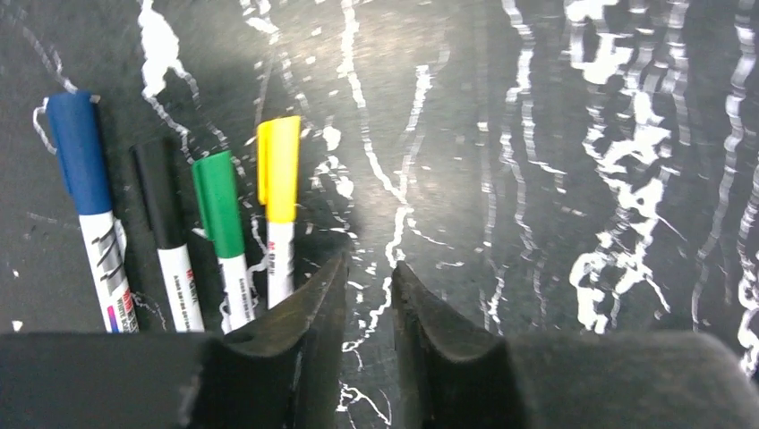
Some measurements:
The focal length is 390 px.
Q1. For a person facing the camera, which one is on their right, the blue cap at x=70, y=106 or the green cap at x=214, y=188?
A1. The blue cap

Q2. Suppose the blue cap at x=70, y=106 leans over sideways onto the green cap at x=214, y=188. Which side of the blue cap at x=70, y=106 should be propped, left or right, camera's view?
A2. Right

